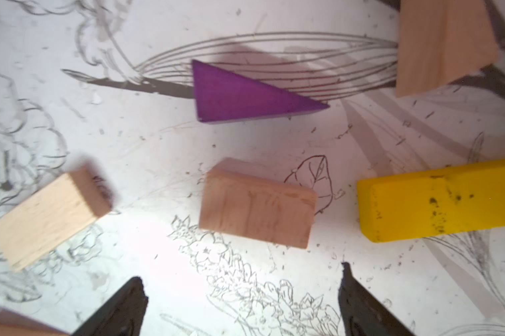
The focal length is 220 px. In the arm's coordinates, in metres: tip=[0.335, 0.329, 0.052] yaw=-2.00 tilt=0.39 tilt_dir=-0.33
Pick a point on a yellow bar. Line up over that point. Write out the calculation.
Yellow bar: pixel (490, 194)
Where the gripper would land: (244, 247)
Gap right in the picture ≈ 0.124 m
Gap up in the picture ≈ 0.034 m
Picture right, in the arm's axes = (cos(yaw), sin(yaw)) = (cos(-2.00), sin(-2.00)) = (-0.416, -0.909)
Picture up, in the arm's axes = (-sin(yaw), cos(yaw)) = (0.909, -0.416)
Move = gap right * picture right + gap up * picture up = 0.124 * (-0.416, -0.909) + 0.034 * (0.909, -0.416) = (-0.021, -0.127) m
Goal = tip + move = (0.335, 0.329) + (-0.021, -0.127) = (0.314, 0.202) m
Distance to move = sqrt((-0.021)^2 + (-0.127)^2) = 0.129 m
Lined up before the move (within 0.02 m)? 0.129 >= 0.02, so no
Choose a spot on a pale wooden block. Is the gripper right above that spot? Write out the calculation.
Pale wooden block: pixel (69, 204)
Where the gripper would land: (244, 247)
Gap right in the picture ≈ -0.096 m
Gap up in the picture ≈ 0.027 m
Picture right, in the arm's axes = (cos(yaw), sin(yaw)) = (cos(-2.00), sin(-2.00)) = (-0.416, -0.909)
Picture up, in the arm's axes = (-sin(yaw), cos(yaw)) = (0.909, -0.416)
Move = gap right * picture right + gap up * picture up = -0.096 * (-0.416, -0.909) + 0.027 * (0.909, -0.416) = (0.064, 0.076) m
Goal = tip + move = (0.335, 0.329) + (0.064, 0.076) = (0.399, 0.405) m
Distance to move = sqrt(0.064^2 + 0.076^2) = 0.099 m
Lined up (within 0.02 m)? 0.099 >= 0.02, so no
